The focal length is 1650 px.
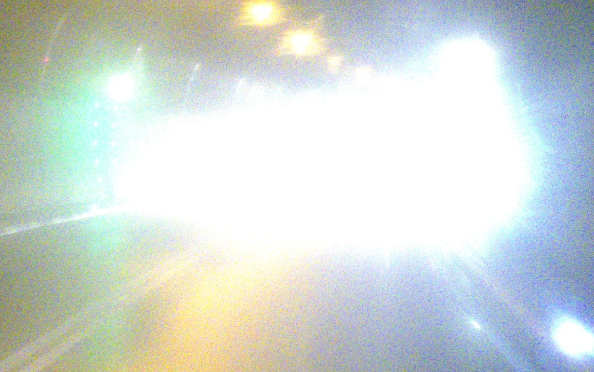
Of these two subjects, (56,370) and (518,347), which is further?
(518,347)

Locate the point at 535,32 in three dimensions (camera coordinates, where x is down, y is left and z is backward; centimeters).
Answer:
(-265, -414, -2859)

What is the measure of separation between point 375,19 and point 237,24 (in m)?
4.05

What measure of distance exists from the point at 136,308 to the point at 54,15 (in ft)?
68.5

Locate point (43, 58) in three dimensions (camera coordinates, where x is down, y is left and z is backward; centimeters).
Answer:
(-274, 550, -3586)

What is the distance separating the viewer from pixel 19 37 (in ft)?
110

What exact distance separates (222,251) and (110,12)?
1700cm

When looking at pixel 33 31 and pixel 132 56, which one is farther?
pixel 132 56

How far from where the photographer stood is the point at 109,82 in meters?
43.4

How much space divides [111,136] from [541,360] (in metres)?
32.9

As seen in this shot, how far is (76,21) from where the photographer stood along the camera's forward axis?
37.7 metres

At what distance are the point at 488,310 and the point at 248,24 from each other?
33731 millimetres

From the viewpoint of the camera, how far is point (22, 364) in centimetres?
1159

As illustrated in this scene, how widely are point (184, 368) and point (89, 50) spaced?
29.5 m

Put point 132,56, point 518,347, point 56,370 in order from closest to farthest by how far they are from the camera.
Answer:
point 56,370 < point 518,347 < point 132,56

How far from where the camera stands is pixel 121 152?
45900 mm

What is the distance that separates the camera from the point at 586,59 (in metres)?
21.8

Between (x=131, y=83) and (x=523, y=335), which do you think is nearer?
(x=523, y=335)

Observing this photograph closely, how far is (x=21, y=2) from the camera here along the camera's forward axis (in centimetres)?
3248

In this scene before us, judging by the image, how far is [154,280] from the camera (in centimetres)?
1883

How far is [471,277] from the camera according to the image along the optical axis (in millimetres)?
19557

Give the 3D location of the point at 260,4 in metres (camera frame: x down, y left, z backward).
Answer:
(-4.34, 0.88, -39.78)

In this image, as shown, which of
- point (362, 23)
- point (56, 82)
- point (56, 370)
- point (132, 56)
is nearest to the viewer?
point (56, 370)
